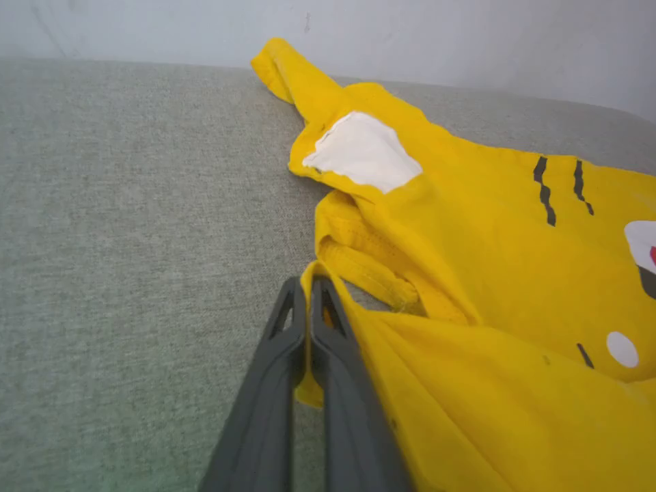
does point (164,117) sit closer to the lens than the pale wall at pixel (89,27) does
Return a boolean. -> true
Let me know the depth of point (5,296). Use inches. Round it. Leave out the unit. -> 4
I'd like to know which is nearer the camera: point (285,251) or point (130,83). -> point (285,251)
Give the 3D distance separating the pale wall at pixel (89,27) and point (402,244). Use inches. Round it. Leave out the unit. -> 15
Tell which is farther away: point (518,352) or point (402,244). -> point (402,244)
